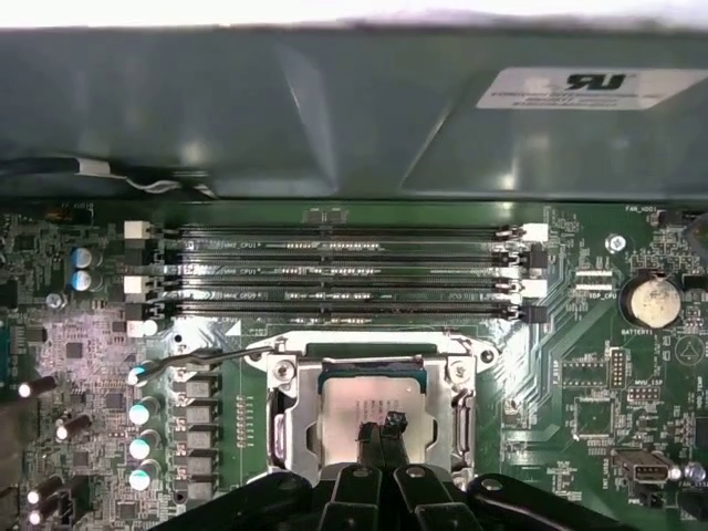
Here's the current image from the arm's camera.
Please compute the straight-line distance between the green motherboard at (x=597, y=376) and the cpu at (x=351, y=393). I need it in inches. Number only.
4.1
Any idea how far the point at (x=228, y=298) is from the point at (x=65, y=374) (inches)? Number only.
3.0
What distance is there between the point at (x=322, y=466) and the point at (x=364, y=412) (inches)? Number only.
1.0
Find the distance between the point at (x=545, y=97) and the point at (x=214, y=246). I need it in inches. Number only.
5.5
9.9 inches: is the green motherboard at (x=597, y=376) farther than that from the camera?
no
